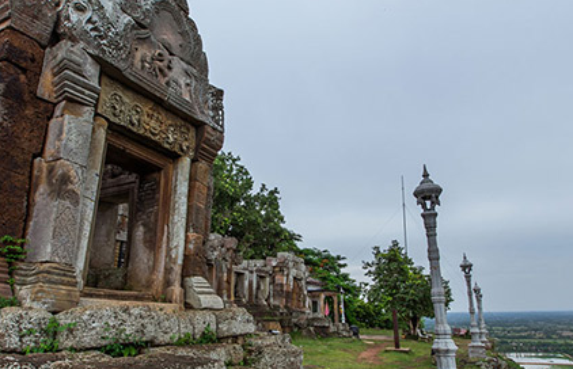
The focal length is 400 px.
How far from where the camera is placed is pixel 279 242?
2676 centimetres

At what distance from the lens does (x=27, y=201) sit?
340cm

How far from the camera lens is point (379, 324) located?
33.2m

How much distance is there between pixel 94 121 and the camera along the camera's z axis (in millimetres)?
3924

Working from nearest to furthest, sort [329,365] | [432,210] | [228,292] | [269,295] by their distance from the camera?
1. [432,210]
2. [329,365]
3. [228,292]
4. [269,295]

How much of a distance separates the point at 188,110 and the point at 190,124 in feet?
0.92

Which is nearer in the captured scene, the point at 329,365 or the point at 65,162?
the point at 65,162

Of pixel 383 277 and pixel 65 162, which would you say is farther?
pixel 383 277

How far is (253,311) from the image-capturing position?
1703 cm

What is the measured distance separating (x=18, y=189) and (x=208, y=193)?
2278mm

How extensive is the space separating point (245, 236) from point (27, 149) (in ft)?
74.5

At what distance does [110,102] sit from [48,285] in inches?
75.9

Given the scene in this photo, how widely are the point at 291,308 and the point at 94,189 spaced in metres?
18.2

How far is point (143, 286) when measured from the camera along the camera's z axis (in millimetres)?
4651

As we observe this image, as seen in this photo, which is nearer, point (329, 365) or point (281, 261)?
point (329, 365)

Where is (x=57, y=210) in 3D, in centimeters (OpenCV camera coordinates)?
(-195, 23, 335)

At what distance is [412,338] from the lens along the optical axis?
23608 mm

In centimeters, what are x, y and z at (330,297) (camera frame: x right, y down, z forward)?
(306, 798, 2803)

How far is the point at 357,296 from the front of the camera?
3197 centimetres

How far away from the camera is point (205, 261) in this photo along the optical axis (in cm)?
498

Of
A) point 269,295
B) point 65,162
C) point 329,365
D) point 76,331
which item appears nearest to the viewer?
point 76,331

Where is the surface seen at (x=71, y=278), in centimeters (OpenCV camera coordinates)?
(-180, 79, 327)

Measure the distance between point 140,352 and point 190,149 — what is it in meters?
2.58
